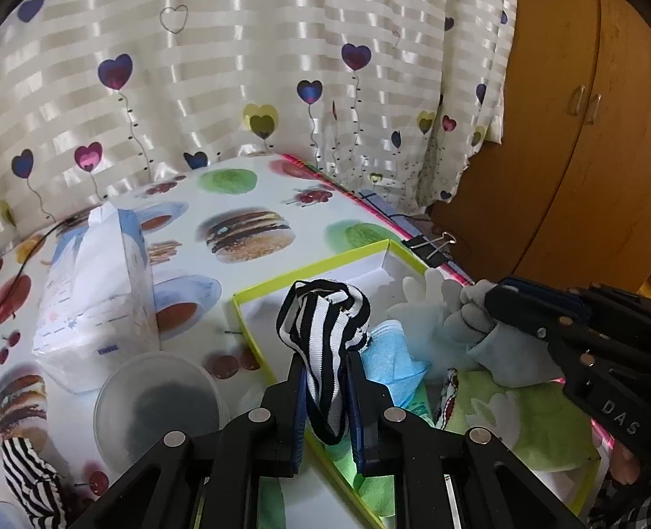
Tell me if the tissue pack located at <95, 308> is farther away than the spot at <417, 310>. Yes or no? No.
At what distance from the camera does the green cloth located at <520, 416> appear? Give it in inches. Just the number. 4.3
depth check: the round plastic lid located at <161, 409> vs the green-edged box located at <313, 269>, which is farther green-edged box
